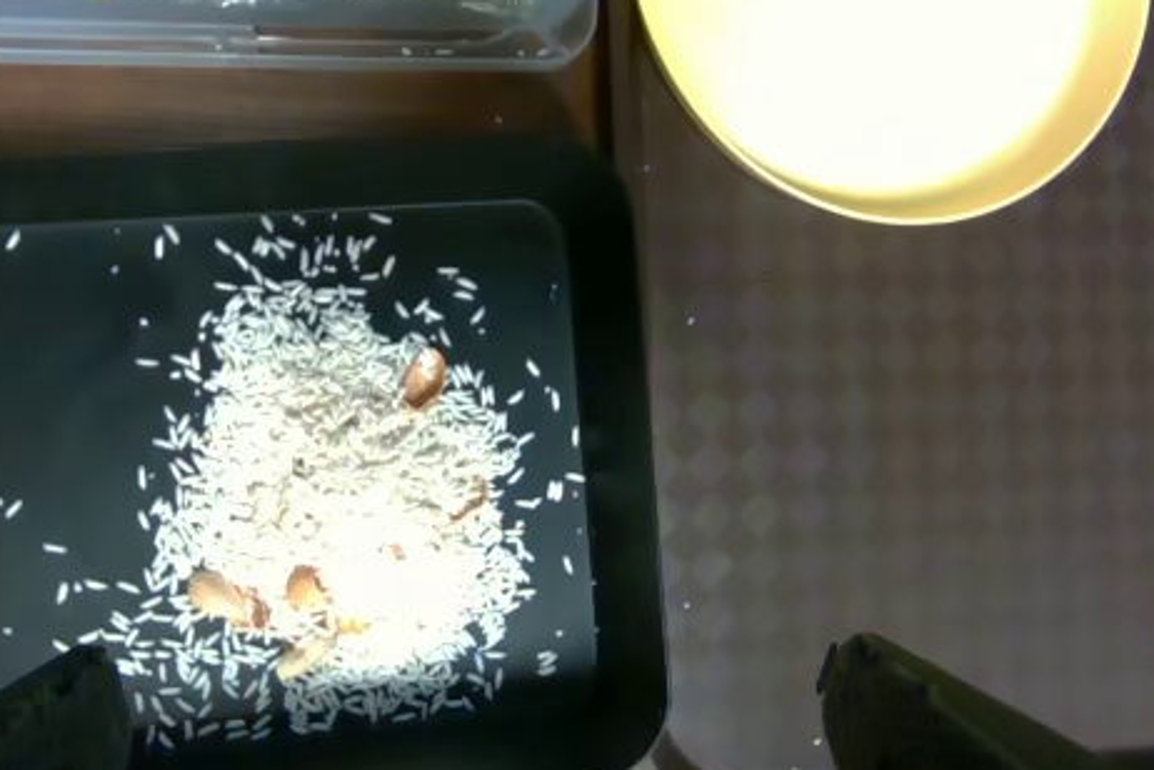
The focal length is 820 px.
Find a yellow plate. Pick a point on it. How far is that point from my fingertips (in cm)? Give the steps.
Where the fingertips would meet: at (459, 684), depth ≈ 9.5 cm
Yellow plate: at (897, 73), depth ≈ 28.3 cm
Forward = object depth - fingertip depth = 28.3 - 9.5 = 18.8 cm
Right of the fingertips ≈ 15.2 cm
Down from the fingertips ≈ -14.7 cm
Straight-line distance = sqrt(forward^2 + right^2 + down^2) = sqrt(18.8^2 + 15.2^2 + (-14.7)^2) = 28.3 cm
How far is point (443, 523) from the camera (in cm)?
26.1
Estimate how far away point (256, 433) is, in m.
0.254
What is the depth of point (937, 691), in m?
0.077
